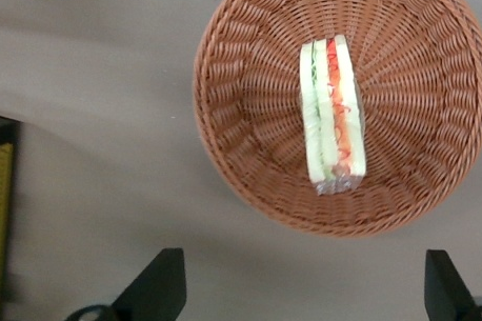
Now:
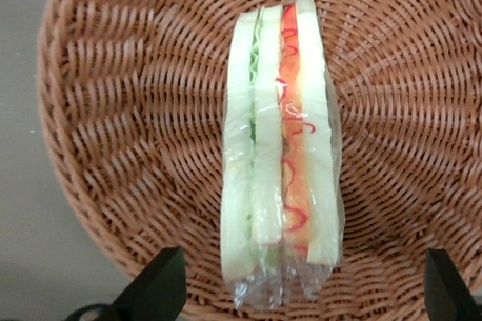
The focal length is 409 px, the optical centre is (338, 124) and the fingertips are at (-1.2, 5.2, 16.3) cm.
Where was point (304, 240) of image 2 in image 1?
[349, 163]
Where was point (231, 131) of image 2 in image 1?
[307, 112]
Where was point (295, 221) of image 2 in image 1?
[344, 155]
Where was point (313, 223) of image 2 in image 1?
[352, 155]
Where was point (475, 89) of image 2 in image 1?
[442, 83]
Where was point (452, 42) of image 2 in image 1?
[426, 55]
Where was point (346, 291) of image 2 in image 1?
[367, 206]
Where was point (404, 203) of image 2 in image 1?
[401, 153]
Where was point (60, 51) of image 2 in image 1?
[206, 70]
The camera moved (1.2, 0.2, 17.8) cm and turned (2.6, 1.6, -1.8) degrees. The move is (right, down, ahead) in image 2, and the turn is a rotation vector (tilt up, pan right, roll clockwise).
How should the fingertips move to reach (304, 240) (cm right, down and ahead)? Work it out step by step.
In image 1: (349, 163)
Lens distortion: small
Corrected for the turn = (349, 163) rotated by (-2.6, -1.6, 1.8) degrees = (336, 182)
Shift in y = 182 - 240 = -58 px
Pixels from centre = 182 - 124 = 58 px
Depth = (focal length × move down - pixels from centre × move ahead) / shift = (409 × 0.2 - 58 × 17.8) / (-58) = (81.8 - 1032.4) / (-58) = -950.6 / (-58) = 16.4 cm
Right of the camera = (x - centre x) × depth / focal length = (304 - 338) × 16.4 / 409 = -1.4 cm
Down from the camera = (y - centre y) × depth / focal length = (240 - 124) × 16.4 / 409 = 4.7 cm
From the fingertips = (right, down, depth) - fingertips = (-1.4, 4.7, 16.4) - (-1.2, 5.2, 16.3) = (-0.2, -0.5, 0.1) cm
Between the fingers? yes
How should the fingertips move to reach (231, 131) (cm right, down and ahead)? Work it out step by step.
In image 1: (307, 112)
Lens distortion: small
Corrected for the turn = (307, 112) rotated by (-2.6, -1.6, 1.8) degrees = (296, 129)
Shift in x = 296 - 231 = 65 px
Pixels from centre = 296 - 338 = -42 px
Depth = (focal length × move right - pixels from centre × move ahead) / shift = (409 × 1.2 - (-42) × 17.8) / 65 = (490.8 - (-747.6)) / 65 = 1238.4 / 65 = 19.1 cm
Right of the camera = (x - centre x) × depth / focal length = (231 - 338) × 19.1 / 409 = -5.0 cm
Down from the camera = (y - centre y) × depth / focal length = (131 - 124) × 19.1 / 409 = 0.3 cm
From the fingertips = (right, down, depth) - fingertips = (-5.0, 0.3, 19.1) - (-1.2, 5.2, 16.3) = (-3.8, -4.9, 2.8) cm
Between the fingers? no
